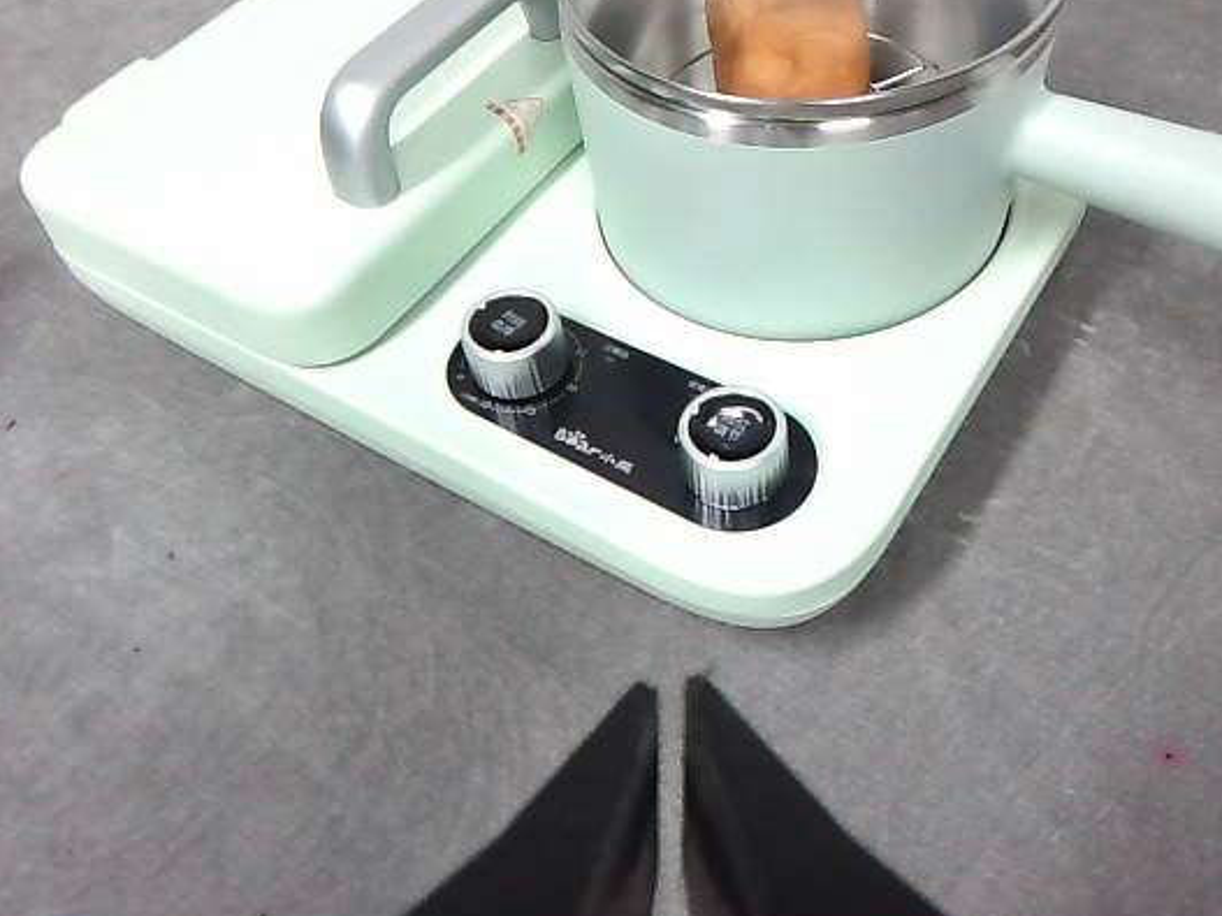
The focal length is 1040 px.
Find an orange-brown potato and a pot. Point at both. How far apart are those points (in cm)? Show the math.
Orange-brown potato: pixel (789, 22), depth: about 32.4 cm
Pot: pixel (824, 188), depth: about 30.2 cm
Gap across the image: about 5.8 cm
Depth gap = 32.4 - 30.2 = 2.2 cm
Total distance = sqrt(gap across the image^2 + depth gap^2) = sqrt(5.8^2 + 2.2^2) = 6.2 cm
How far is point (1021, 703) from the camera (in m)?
0.331
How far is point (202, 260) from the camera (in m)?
0.357
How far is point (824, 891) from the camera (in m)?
0.077
